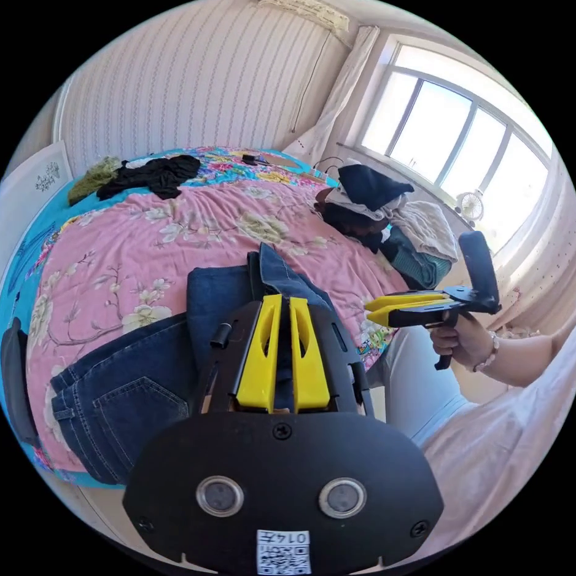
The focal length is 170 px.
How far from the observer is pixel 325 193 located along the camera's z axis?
82.3cm

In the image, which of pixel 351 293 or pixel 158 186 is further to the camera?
pixel 158 186

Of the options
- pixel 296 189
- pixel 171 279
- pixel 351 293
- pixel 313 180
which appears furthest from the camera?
pixel 313 180

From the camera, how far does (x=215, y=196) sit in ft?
2.279

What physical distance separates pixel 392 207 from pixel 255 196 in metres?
0.665

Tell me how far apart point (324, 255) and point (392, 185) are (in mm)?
514

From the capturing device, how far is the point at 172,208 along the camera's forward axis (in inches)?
23.00

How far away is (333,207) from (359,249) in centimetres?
24.0

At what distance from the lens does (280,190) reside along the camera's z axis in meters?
0.902

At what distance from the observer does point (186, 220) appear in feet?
1.843

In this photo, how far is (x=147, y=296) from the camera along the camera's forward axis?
0.338 metres

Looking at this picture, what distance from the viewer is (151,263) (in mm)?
404

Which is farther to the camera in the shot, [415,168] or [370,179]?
[415,168]

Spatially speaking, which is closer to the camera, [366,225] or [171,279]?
[171,279]

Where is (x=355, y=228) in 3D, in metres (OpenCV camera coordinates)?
(0.309, -0.273, 0.733)

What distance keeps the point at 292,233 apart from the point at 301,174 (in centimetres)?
104.4

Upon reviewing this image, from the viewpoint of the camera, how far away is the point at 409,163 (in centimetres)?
136.9

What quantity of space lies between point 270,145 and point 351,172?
6.337ft

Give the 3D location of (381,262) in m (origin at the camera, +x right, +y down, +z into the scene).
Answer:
(0.434, -0.121, 0.732)

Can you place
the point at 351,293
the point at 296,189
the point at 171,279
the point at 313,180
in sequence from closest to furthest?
the point at 171,279 < the point at 351,293 < the point at 296,189 < the point at 313,180

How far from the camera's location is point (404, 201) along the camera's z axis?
26.88 inches

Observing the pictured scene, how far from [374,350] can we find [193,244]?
65.5 cm

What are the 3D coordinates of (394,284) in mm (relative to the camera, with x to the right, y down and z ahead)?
(455, -18, 659)
